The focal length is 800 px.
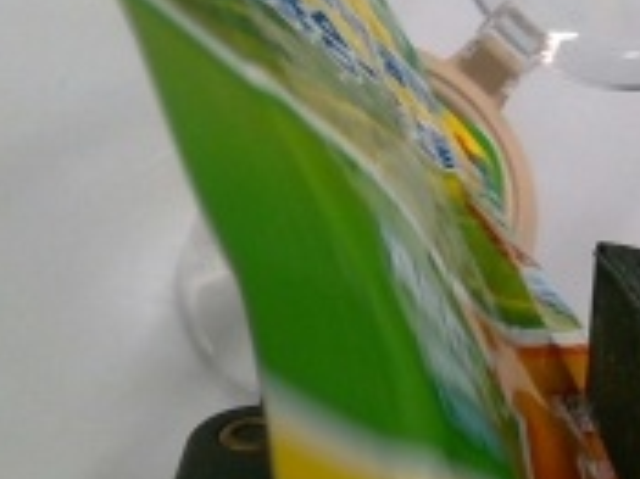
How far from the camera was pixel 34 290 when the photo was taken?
0.25 meters

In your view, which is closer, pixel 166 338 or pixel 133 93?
pixel 166 338

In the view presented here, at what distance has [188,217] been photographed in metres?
0.27

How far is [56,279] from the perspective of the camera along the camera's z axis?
0.836ft

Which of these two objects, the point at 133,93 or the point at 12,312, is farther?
the point at 133,93

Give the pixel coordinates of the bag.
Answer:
[415, 411]

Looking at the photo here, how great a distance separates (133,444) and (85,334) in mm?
37

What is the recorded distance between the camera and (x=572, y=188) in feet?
1.06

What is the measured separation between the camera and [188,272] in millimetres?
267

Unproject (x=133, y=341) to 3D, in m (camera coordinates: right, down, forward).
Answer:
(-0.057, 0.032, 0.254)

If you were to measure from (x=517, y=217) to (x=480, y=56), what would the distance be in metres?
0.04

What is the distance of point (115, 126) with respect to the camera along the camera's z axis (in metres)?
0.28

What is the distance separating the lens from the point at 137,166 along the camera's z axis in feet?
0.90

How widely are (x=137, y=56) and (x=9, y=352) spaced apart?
4.36 inches

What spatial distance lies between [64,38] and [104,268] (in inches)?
3.26

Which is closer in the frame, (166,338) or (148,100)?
(166,338)

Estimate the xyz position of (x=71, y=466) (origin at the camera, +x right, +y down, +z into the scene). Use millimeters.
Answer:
(-71, 66, 236)

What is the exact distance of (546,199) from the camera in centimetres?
31.8
